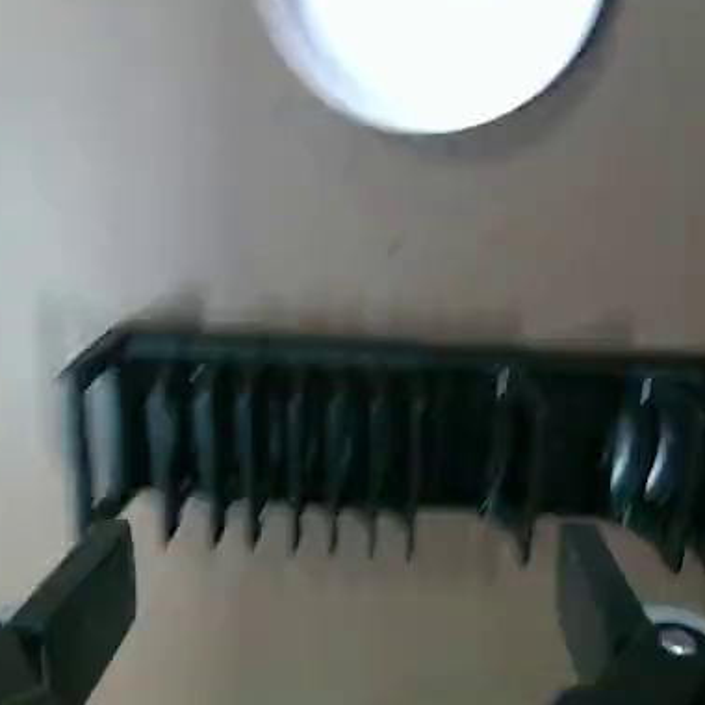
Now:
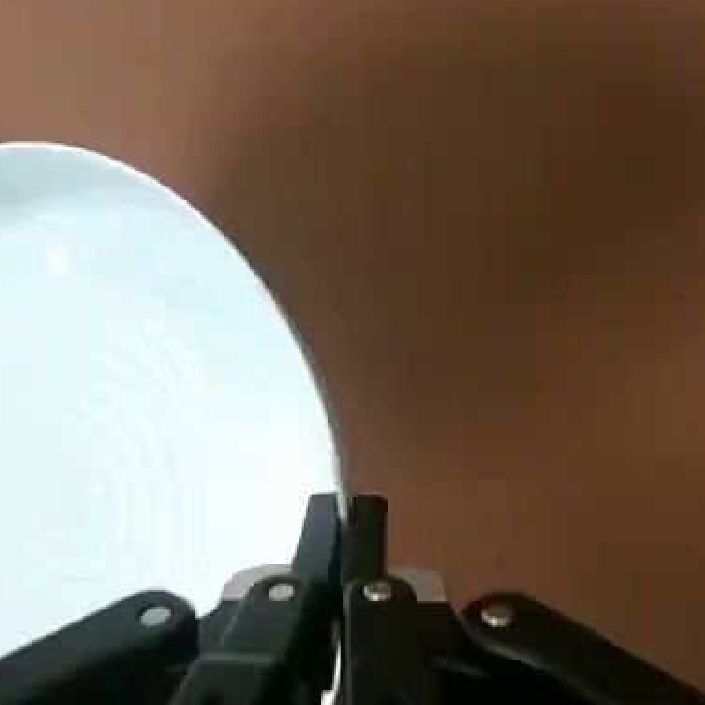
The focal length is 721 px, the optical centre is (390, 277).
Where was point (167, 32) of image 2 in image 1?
out of view
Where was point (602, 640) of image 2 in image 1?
on the gripper
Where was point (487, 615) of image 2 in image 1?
on the gripper
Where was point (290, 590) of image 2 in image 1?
on the gripper
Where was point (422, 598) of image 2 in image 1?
on the gripper
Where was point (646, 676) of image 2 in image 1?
on the gripper
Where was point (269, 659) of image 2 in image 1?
on the gripper
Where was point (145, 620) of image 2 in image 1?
on the gripper
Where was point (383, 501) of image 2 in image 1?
on the gripper
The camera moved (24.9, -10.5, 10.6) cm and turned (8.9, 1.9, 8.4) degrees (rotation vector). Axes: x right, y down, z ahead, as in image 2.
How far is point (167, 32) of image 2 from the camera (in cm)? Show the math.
Match in image 1: out of view, so can't triangulate
Depth ≈ 31.2 cm
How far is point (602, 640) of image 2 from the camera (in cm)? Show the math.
Match in image 1: it moves with the camera, so can't triangulate
Depth ≈ 9.8 cm
